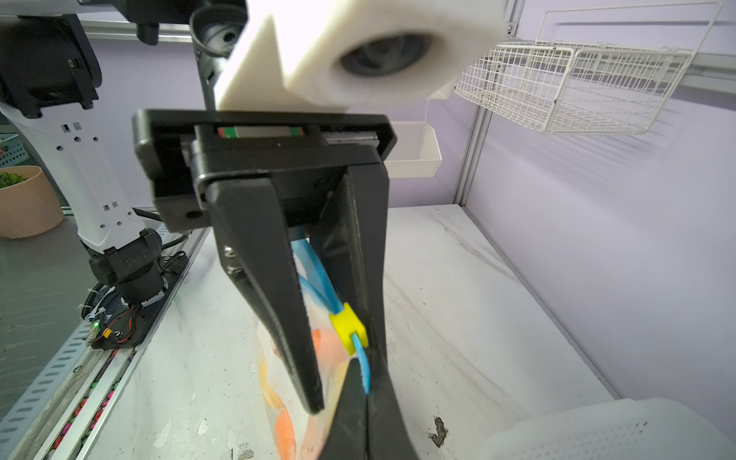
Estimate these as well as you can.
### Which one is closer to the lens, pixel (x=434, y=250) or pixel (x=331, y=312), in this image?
Pixel (x=331, y=312).

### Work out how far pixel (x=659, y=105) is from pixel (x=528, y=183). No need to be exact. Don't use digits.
Twenty-six centimetres.

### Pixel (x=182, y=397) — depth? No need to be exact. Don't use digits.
Thirty-six centimetres.

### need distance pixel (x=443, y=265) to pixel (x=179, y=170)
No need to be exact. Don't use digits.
Fifty-seven centimetres.

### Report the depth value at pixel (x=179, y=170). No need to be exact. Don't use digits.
Nine centimetres.

